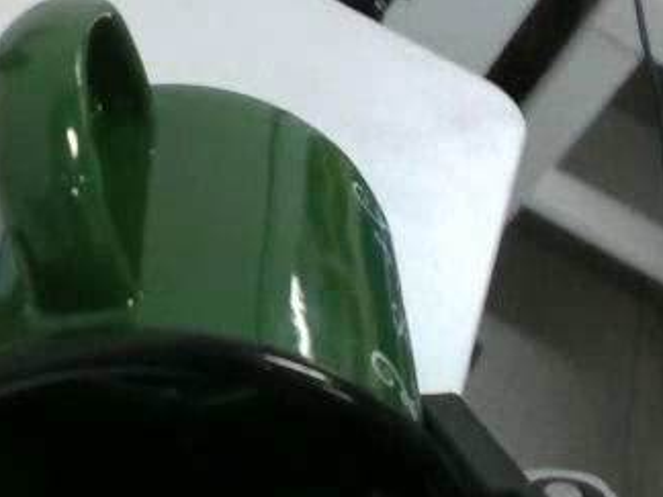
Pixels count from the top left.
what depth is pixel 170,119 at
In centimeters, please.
19 centimeters.

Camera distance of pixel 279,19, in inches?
26 inches.

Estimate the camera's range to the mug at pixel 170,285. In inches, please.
6 inches.

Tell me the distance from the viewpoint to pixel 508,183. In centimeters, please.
65 centimeters.

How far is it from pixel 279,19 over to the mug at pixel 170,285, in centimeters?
52 centimeters.

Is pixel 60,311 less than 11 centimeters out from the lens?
No.

